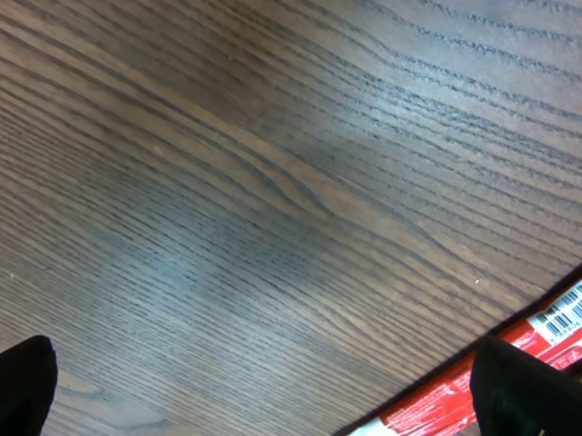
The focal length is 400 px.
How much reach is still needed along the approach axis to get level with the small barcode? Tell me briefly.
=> Still 2.4 in.
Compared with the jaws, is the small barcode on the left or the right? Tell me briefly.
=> Right, no doubt.
